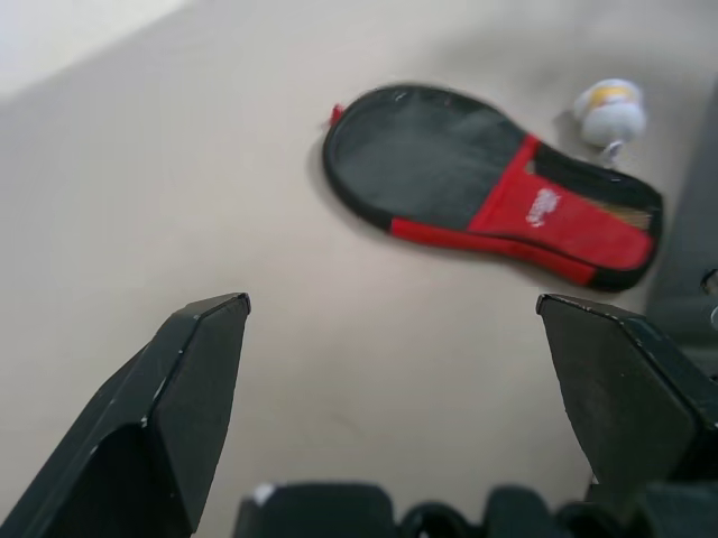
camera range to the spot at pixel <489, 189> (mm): 336
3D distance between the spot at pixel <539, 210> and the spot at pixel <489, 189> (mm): 39
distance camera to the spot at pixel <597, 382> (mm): 81
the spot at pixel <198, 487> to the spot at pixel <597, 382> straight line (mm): 71
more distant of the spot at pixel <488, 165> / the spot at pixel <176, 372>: spot at pixel <488, 165>
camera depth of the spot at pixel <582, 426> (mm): 85
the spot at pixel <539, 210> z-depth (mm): 322
